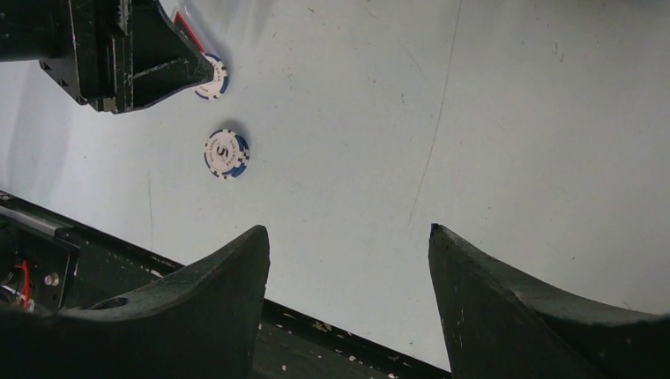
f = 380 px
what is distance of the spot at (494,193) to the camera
10.1 in.
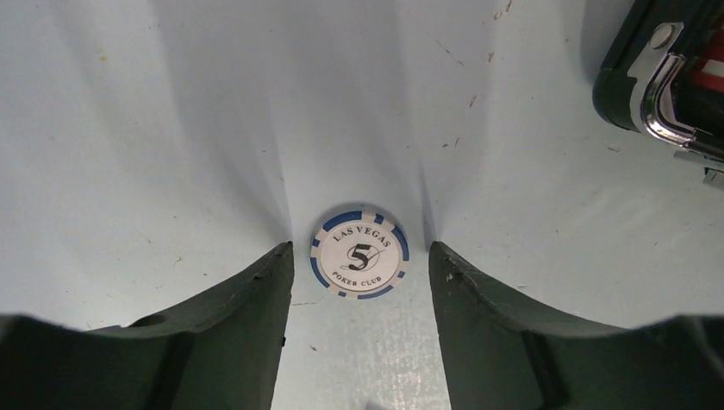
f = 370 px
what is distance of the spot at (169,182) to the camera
5.5 in.
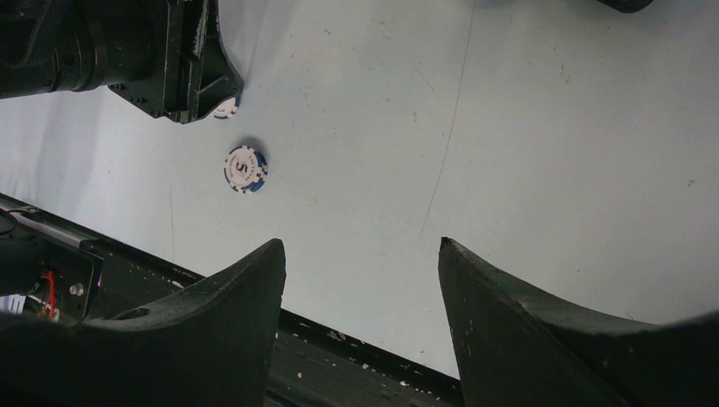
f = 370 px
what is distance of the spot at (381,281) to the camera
11.5 in.
